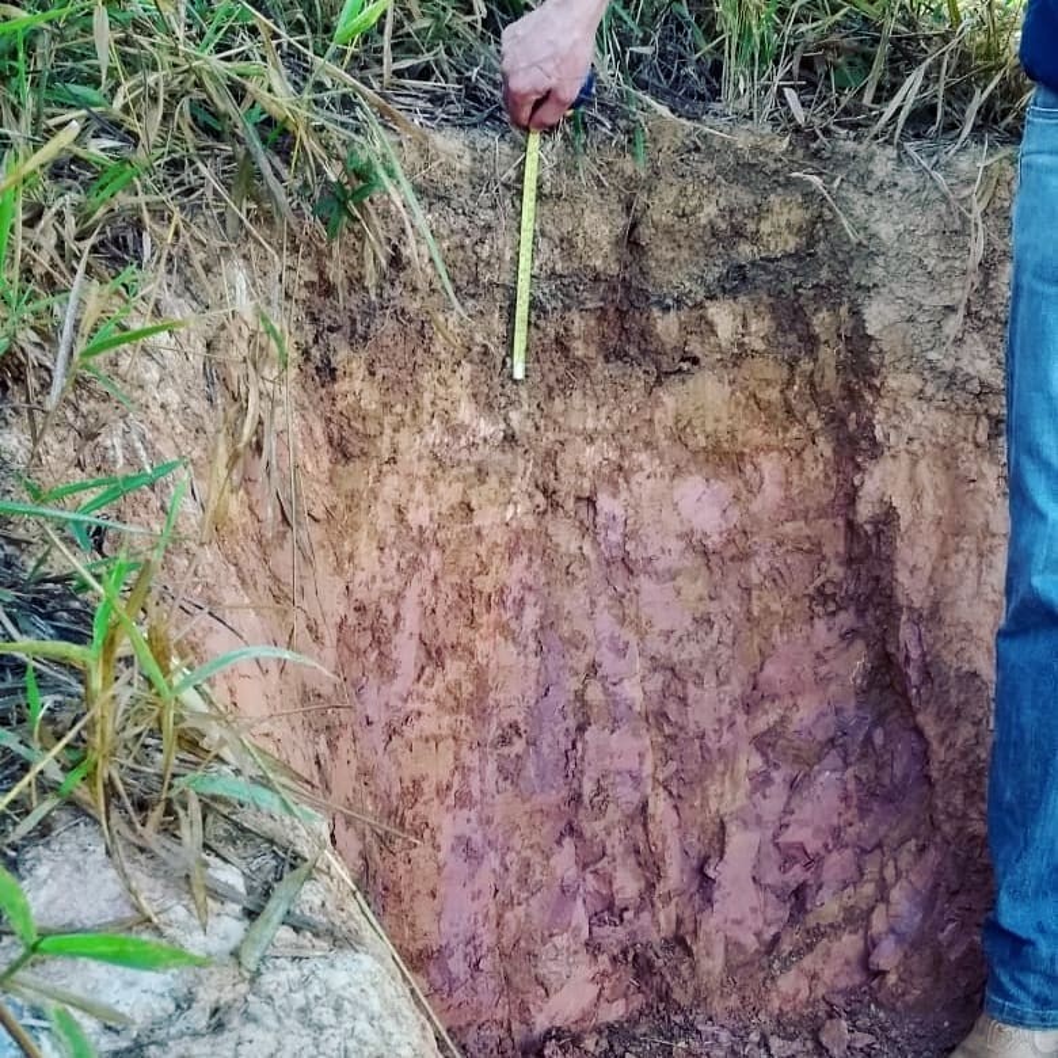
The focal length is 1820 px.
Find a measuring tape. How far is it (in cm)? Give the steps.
Position in the image: (526, 239)
Opposite edges: (513, 377), (592, 71)
Size in pixels = √((592 - 513)² + (377 - 71)²) = 316 px
Actual size ≈ 33.3 cm
Distance = focal length · actual size / size in pixels = 1820 · 33.3 / 316 = 191.8 cm
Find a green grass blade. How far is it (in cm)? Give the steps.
Position in the image: (118, 951)
Opposite edges: (37, 942), (208, 961)
Size in pixels = √((208 - 37)² + (961 - 942)²) = 172 px
Actual size ≈ 10.8 cm
Distance = focal length · actual size / size in pixels = 1820 · 10.8 / 172 = 114.3 cm
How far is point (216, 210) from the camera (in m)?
1.710
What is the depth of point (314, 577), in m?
1.828
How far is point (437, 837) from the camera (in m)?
1.988
